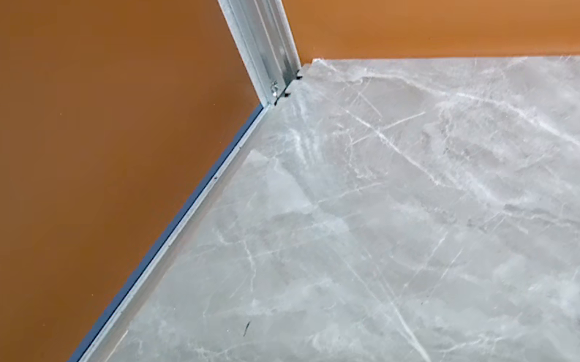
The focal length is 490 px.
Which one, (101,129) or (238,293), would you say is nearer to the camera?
(238,293)

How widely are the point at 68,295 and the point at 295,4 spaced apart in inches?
12.41

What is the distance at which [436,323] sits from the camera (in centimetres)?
24.8

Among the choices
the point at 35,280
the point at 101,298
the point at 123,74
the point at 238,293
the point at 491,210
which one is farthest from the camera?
the point at 123,74

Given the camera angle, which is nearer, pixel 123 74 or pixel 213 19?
pixel 123 74

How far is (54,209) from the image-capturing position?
0.362 metres

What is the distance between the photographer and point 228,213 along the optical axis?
37.6cm

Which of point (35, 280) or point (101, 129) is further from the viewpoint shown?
point (101, 129)

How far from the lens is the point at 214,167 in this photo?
49.1cm

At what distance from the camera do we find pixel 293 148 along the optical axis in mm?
408

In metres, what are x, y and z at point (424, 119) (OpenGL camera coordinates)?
(0.107, 0.046, -0.380)

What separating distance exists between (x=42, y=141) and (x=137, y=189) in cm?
7.5

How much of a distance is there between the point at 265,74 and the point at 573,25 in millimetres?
306

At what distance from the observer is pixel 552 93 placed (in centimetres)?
35.0

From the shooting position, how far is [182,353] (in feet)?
0.973

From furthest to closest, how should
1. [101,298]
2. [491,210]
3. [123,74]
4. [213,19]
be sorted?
[213,19]
[123,74]
[101,298]
[491,210]

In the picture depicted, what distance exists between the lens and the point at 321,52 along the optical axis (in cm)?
53.3

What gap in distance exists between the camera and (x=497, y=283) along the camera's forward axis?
25.1 centimetres

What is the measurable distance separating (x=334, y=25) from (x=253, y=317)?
31.0 centimetres

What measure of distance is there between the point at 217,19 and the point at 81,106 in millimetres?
167

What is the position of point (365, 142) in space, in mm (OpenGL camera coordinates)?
(61, 28, -384)

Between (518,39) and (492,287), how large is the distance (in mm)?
265

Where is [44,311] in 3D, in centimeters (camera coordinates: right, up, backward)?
(-14.3, -7.6, -34.7)
